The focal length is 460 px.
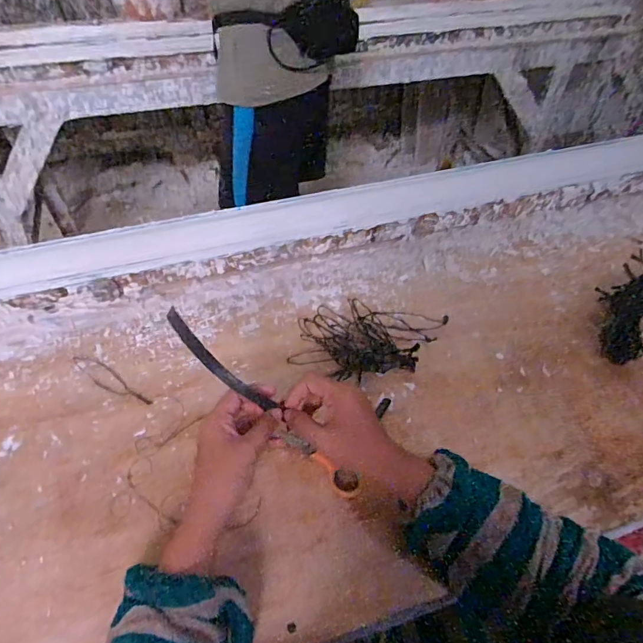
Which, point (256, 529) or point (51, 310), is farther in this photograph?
point (51, 310)

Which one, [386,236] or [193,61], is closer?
[386,236]

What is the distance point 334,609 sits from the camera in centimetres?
39.4

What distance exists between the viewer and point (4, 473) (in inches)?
18.91

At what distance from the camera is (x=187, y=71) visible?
129.0 centimetres

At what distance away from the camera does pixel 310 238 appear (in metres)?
0.681

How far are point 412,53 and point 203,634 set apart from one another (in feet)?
5.184

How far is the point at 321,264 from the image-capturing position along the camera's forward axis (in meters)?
0.702

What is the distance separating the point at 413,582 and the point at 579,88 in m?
1.961

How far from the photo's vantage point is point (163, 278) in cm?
65.9

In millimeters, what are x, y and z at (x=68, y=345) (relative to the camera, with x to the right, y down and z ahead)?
(-326, 31, 597)

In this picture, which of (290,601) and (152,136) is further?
(152,136)

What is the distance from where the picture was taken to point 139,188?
2335 mm

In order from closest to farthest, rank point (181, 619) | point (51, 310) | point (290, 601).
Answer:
1. point (181, 619)
2. point (290, 601)
3. point (51, 310)

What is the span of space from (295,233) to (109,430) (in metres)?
0.360

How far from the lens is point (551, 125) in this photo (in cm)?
186.2

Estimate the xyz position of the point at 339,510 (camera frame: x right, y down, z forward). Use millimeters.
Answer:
(18, 185, 442)

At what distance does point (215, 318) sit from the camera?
24.60 inches

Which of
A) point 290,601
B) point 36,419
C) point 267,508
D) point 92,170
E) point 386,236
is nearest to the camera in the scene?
point 290,601

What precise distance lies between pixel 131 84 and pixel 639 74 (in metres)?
1.841

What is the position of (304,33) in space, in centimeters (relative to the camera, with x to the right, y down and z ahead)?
(-3.7, -63.7, 103.6)

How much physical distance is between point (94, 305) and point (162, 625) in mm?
440

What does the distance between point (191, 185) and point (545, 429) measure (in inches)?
83.42
